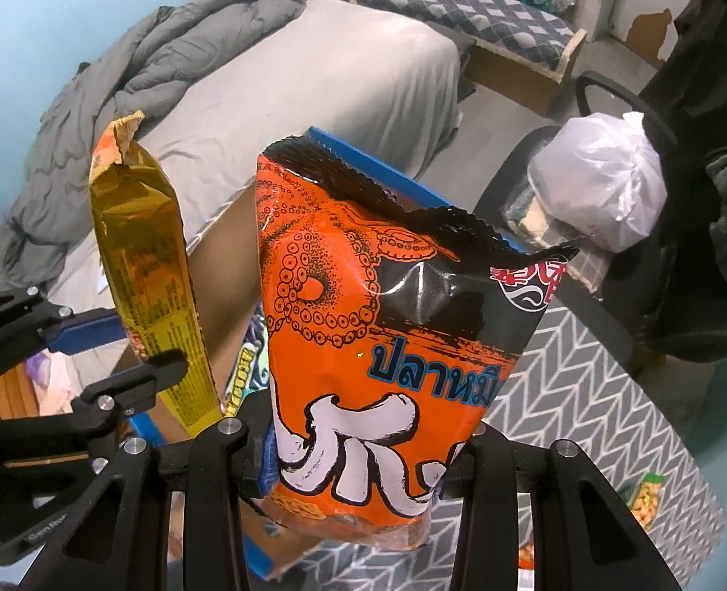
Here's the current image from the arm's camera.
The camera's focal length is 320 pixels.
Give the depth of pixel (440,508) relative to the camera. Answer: ~25.2 centimeters
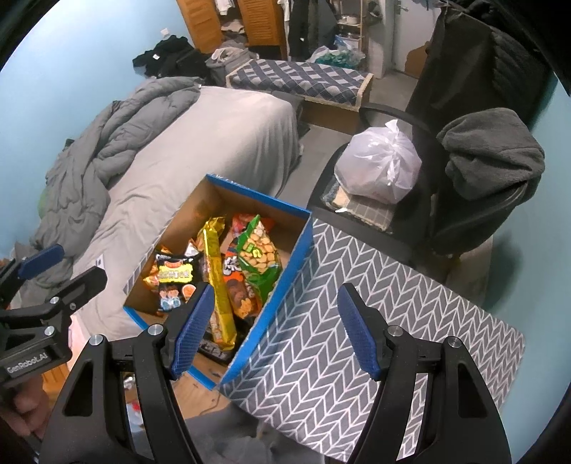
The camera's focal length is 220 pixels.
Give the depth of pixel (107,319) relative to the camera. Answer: ~67.5 centimeters
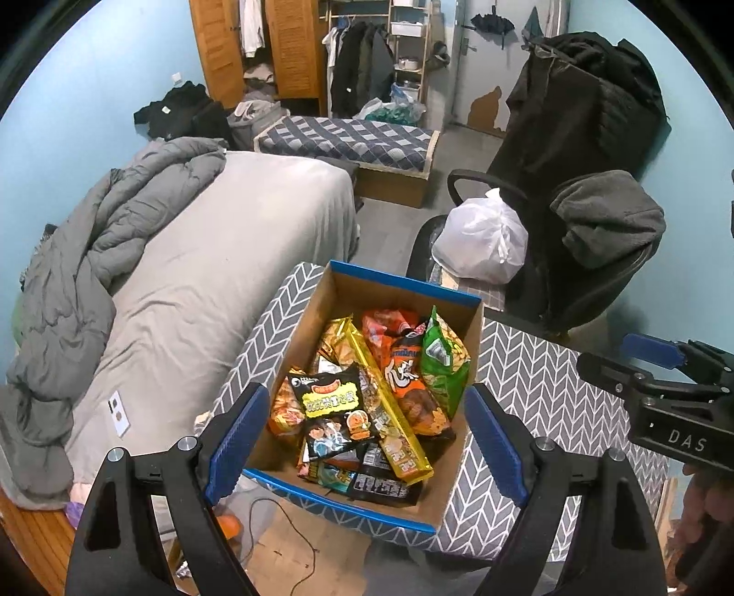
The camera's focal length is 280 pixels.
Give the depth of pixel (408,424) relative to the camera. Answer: ~31.8 centimeters
